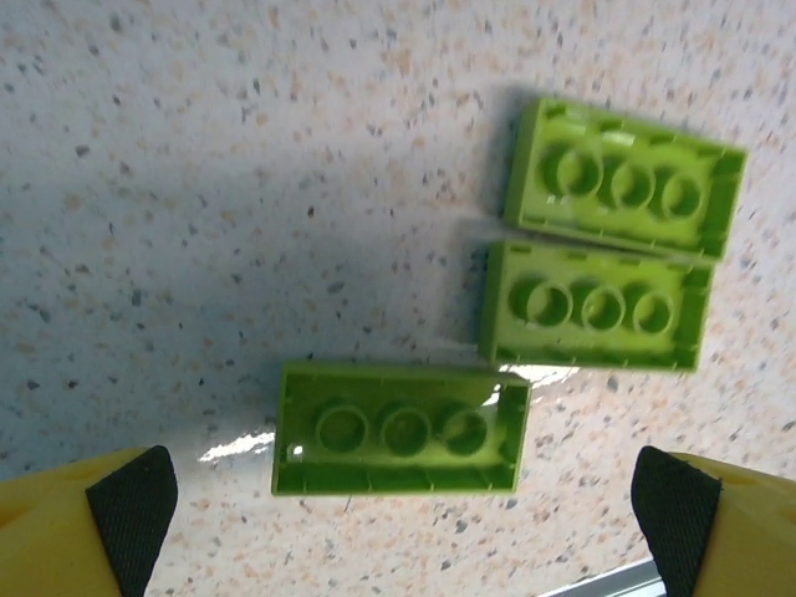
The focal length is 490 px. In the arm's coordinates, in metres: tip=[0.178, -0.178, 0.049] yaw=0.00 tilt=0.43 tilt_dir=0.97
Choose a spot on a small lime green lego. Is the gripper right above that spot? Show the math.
Small lime green lego: at (363, 428)
Spot straight below the gripper: (377, 425)
Gap right in the image ≈ -0.003 m
Gap up in the image ≈ 0.000 m
Image right, in the arm's axes = (cos(yaw), sin(yaw)) = (cos(0.00), sin(0.00)) = (1.000, 0.000)
Image up, in the arm's axes = (-sin(yaw), cos(yaw)) = (0.000, 1.000)
Move = gap right · image right + gap up · image up = -0.003 · (1.000, 0.000) + 0.000 · (0.000, 1.000) = (-0.003, 0.000) m
Target = tip + move = (0.178, -0.178) + (-0.003, 0.000) = (0.175, -0.178) m
Distance to move = √((-0.003)² + 0.000²) = 0.003 m
Lined up (within 0.02 m)? 0.003 < 0.02, so yes
